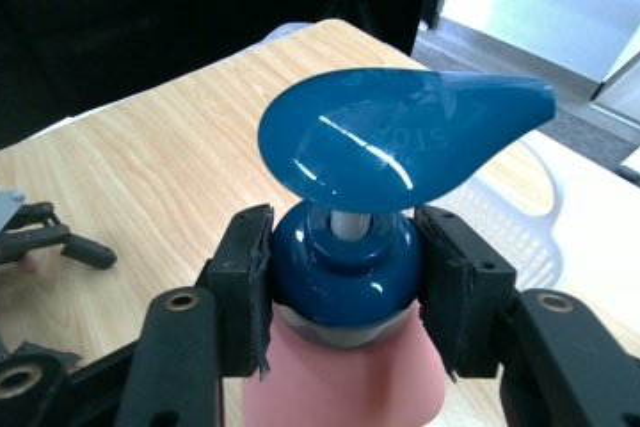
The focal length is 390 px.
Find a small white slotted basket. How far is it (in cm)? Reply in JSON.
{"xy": [518, 230], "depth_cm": 26.0}
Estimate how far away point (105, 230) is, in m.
0.36
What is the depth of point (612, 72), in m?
1.37
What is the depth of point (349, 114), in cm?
6.0
